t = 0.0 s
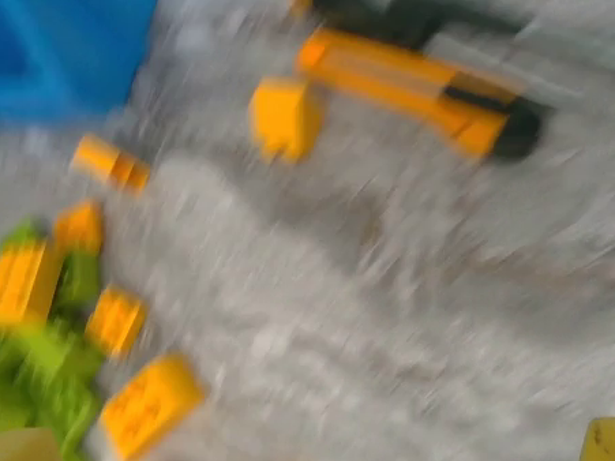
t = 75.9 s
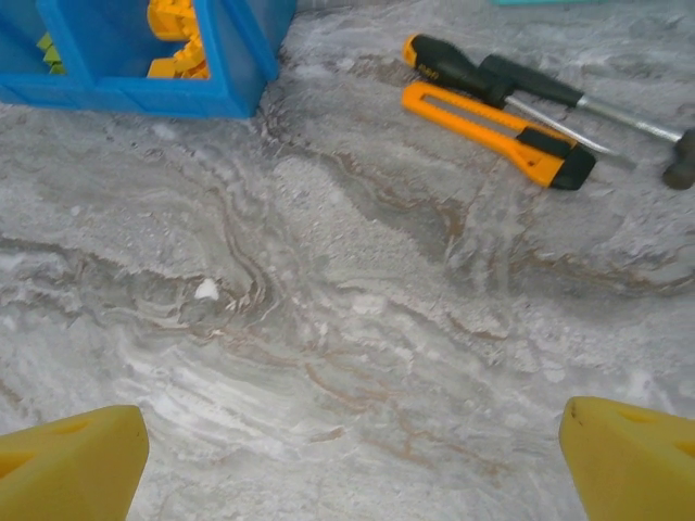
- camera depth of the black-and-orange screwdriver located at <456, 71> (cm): 32
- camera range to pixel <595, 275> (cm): 27
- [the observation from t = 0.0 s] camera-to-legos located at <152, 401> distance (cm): 29
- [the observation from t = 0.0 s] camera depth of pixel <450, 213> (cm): 27
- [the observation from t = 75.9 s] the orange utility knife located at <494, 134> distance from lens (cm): 31
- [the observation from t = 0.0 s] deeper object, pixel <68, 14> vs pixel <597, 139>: pixel <68, 14>
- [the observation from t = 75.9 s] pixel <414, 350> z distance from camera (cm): 28
